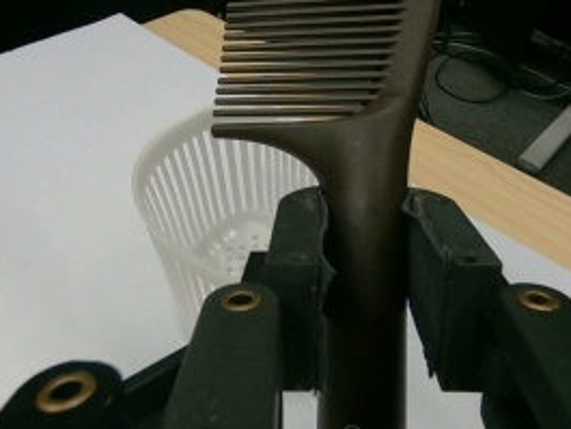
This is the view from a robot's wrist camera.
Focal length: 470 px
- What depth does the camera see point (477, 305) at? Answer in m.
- Roughly 0.071 metres from the viewpoint.
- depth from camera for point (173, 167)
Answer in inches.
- It's about 9.8 inches away.
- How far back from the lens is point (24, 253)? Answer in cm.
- 30.9 centimetres from the camera.
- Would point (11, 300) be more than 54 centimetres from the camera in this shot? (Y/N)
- N
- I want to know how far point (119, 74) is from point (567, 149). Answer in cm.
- About 136.9 centimetres apart.
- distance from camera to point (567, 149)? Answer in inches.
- Its depth is about 53.5 inches.
